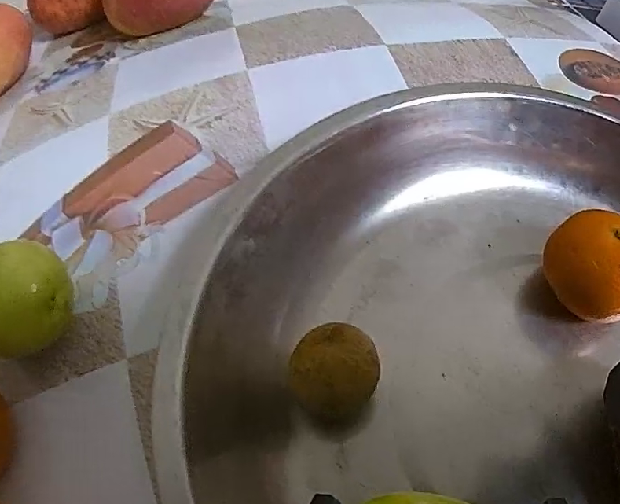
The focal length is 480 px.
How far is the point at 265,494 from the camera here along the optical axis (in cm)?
11.4

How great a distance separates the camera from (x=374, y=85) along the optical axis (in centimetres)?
21.1

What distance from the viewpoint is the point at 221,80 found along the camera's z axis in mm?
220

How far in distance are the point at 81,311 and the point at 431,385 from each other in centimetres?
12.7

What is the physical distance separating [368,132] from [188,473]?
11.9 cm

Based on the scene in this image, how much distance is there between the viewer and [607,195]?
17.2cm

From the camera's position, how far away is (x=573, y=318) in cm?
14.9

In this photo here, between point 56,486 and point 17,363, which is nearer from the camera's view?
point 56,486

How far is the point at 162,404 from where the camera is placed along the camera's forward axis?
10.9 centimetres

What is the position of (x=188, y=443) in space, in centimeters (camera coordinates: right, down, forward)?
(-3.0, 4.2, 10.5)

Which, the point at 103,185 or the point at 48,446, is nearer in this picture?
the point at 48,446

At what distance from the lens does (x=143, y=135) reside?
8.01 inches

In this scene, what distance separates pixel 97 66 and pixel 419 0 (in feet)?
0.634

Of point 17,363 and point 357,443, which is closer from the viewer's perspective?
point 357,443

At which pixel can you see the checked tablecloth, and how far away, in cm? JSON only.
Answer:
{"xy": [308, 55], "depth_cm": 22.6}

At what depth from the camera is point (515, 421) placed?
0.130m

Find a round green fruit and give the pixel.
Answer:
(15,299)

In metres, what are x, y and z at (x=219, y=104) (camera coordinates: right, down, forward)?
(-0.043, -0.067, 0.209)

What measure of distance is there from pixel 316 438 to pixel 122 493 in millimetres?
64
